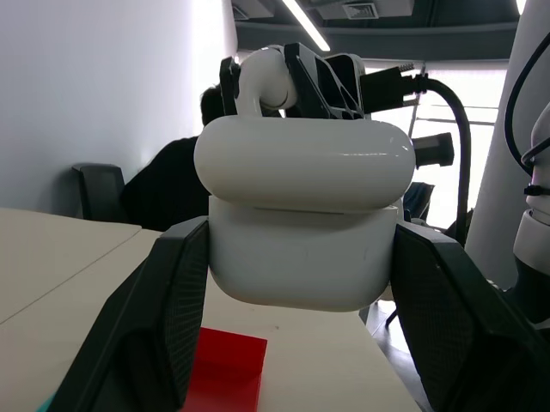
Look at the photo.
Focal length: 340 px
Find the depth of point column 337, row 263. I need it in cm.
8.7 cm
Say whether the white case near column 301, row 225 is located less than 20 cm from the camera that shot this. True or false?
True
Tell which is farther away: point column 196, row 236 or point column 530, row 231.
Point column 530, row 231
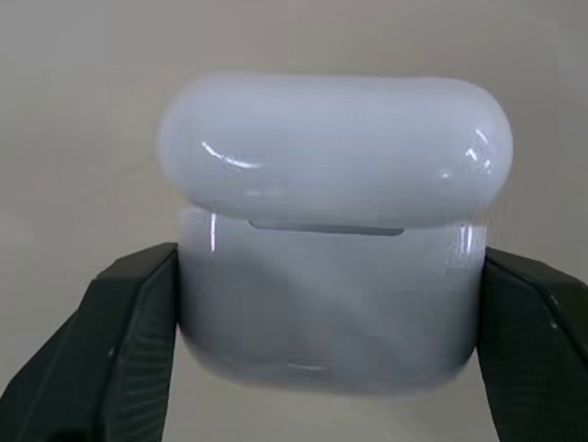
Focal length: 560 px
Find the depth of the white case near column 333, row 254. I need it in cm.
8.4 cm
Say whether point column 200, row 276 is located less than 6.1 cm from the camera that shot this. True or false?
False
